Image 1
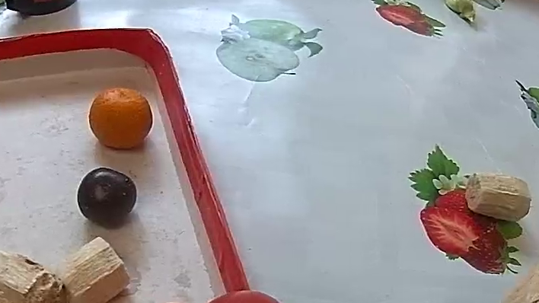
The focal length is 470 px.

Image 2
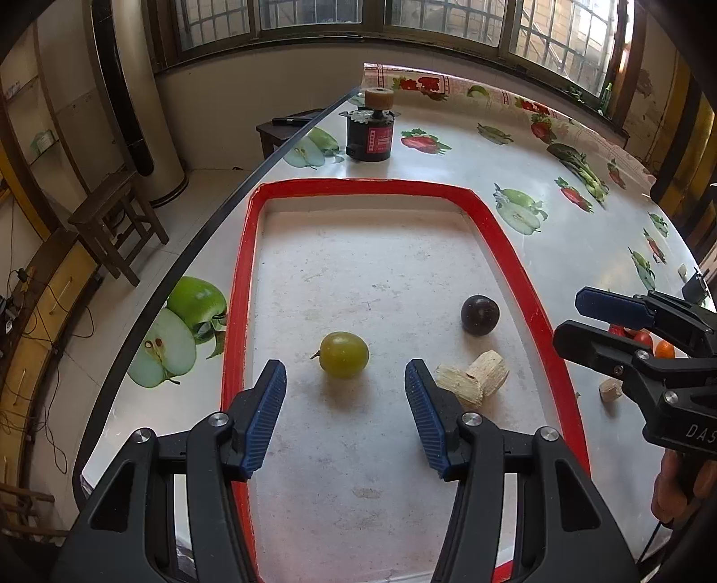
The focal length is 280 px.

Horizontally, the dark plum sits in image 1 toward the left.
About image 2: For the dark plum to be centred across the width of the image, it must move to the left.
